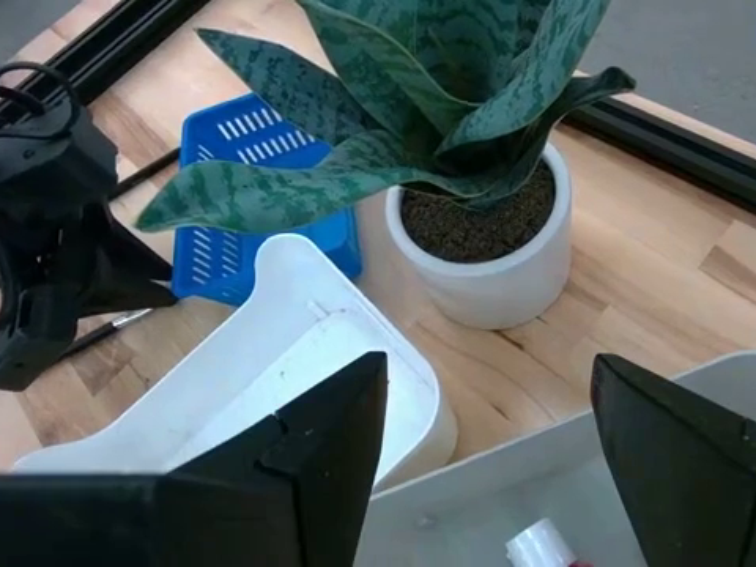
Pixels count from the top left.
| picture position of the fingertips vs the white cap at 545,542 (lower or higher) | higher |
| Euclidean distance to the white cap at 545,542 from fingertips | 15.2 cm |
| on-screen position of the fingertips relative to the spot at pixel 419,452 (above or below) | above |
